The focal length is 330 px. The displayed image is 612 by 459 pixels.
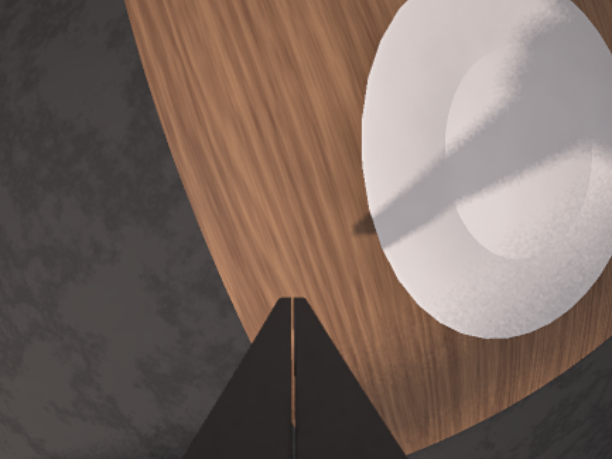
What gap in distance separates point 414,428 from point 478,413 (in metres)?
0.053

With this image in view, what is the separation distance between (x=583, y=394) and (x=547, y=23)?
326 millimetres

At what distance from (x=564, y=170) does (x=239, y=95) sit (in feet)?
0.612

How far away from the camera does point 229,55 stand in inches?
5.14

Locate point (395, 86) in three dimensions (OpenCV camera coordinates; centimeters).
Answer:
(3.8, -6.0, 12.7)

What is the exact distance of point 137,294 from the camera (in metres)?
0.153

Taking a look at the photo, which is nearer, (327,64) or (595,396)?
(327,64)

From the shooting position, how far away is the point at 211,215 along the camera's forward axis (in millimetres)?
147

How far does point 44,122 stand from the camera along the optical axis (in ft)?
0.415

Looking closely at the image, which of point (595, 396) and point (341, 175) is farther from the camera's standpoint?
point (595, 396)

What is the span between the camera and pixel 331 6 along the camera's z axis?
12.9 centimetres

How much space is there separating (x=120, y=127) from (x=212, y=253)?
0.075 m

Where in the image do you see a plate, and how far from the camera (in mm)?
[496, 150], 148 mm

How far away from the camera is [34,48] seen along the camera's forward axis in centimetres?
11.5

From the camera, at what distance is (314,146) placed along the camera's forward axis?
144 millimetres

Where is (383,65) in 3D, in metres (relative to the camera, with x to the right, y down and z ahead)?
(0.032, -0.068, 0.123)

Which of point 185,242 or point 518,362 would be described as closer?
point 185,242

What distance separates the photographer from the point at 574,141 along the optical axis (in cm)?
15.1
